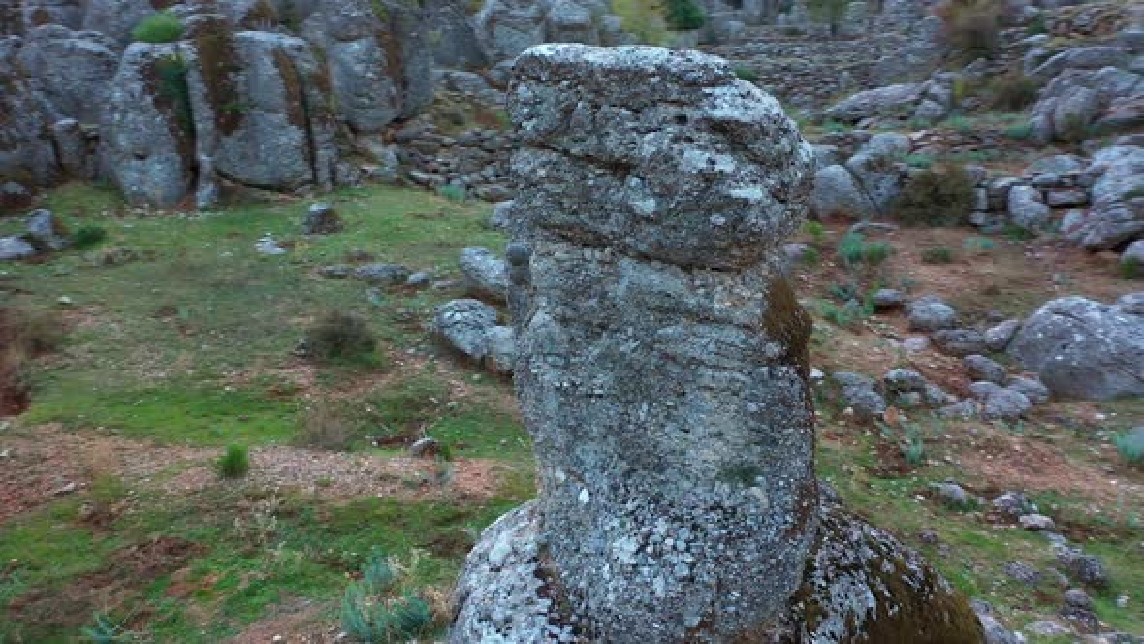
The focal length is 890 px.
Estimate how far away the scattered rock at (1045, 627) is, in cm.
566.8
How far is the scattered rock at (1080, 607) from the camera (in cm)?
609.8
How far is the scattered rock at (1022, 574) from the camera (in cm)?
661.3
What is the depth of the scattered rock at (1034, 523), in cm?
751.2
